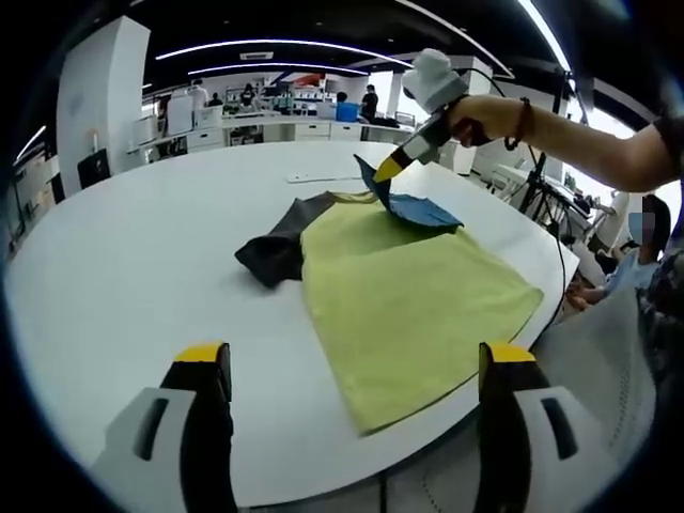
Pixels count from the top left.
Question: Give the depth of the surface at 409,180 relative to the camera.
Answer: About 69.4 cm from the camera.

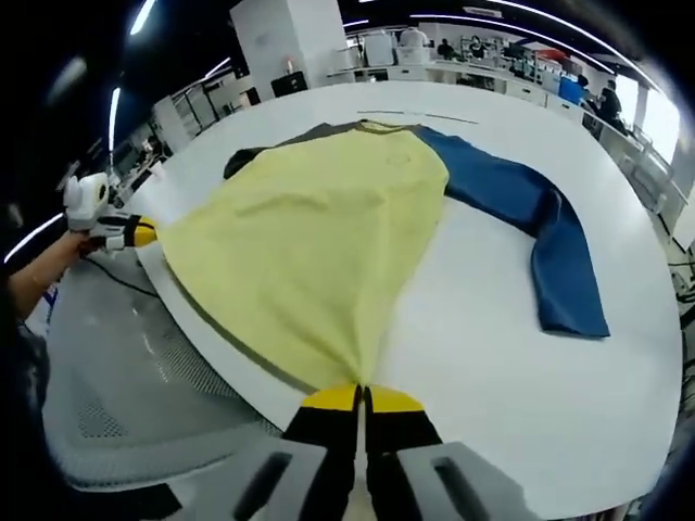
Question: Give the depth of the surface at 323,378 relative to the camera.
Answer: About 13.8 cm from the camera.

